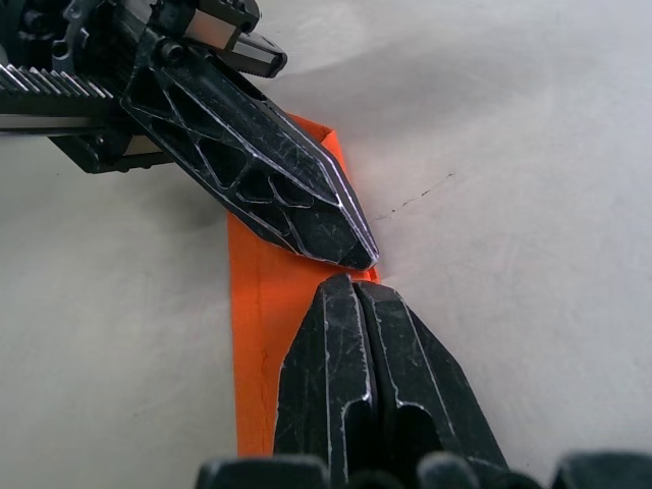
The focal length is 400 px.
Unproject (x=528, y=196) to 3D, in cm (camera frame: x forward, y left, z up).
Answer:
(11.2, -5.6, 1.3)

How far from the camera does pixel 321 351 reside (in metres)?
0.066

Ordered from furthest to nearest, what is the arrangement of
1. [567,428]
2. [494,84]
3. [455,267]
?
[494,84], [455,267], [567,428]

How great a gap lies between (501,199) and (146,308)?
4.36 inches

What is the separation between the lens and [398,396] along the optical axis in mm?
59

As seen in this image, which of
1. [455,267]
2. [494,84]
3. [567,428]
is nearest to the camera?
[567,428]

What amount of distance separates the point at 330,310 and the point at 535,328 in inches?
2.01

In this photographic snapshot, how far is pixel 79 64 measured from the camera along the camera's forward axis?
10.0 centimetres

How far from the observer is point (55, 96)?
0.296 feet

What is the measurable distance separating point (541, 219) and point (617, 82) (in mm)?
58

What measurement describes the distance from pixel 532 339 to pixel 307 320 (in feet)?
0.174

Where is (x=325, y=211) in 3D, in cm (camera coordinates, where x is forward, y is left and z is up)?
(9.9, 0.1, 0.8)

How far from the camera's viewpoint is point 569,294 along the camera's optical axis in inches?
3.73

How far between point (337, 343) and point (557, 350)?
5.4 centimetres

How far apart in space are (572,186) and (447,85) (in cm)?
5.8

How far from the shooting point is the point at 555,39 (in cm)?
14.0

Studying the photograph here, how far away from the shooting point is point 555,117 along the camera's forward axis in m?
0.124

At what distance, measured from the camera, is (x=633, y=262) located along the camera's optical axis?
0.095m

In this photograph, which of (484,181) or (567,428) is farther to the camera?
(484,181)

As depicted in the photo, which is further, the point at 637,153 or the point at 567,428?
the point at 637,153

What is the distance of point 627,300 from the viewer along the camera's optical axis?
0.298ft

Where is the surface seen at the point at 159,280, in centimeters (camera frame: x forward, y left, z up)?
(12.7, 5.4, -1.2)
